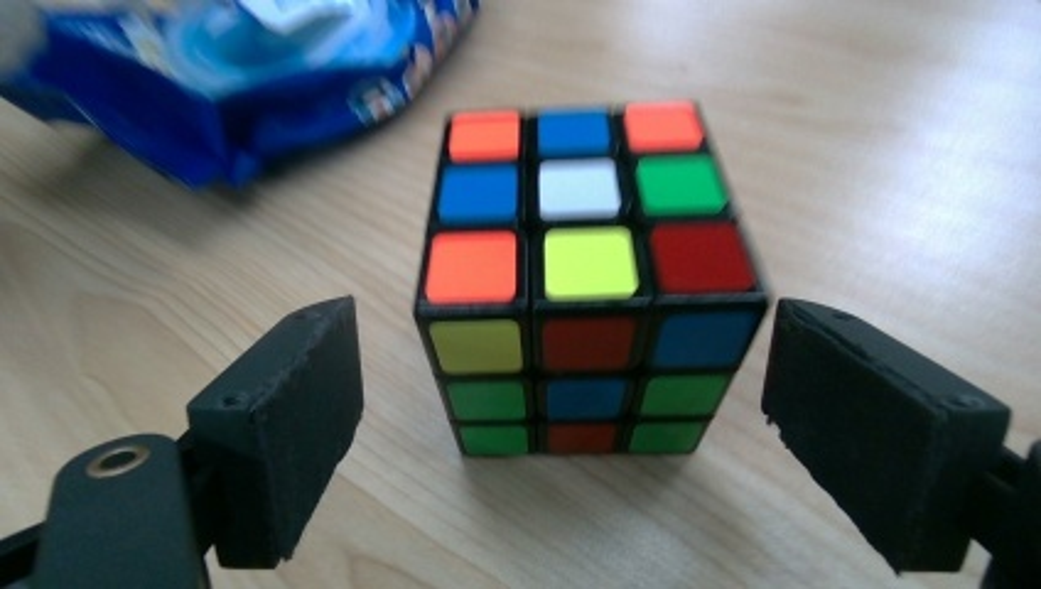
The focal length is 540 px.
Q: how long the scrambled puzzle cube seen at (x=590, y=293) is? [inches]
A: 3.1 inches
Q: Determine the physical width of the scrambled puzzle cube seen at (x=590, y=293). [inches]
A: 2.0 inches
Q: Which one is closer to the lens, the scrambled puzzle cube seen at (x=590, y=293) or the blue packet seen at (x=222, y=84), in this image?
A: the scrambled puzzle cube
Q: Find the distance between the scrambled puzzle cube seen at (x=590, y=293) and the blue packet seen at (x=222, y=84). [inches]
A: 7.4 inches
